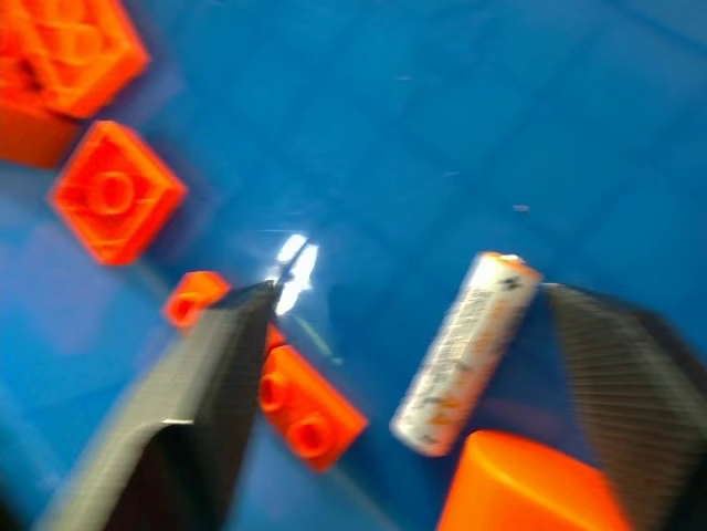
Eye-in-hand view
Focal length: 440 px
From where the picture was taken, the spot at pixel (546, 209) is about 0.108m away.
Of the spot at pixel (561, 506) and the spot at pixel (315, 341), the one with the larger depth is the spot at pixel (315, 341).
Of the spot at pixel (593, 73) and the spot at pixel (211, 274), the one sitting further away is the spot at pixel (211, 274).
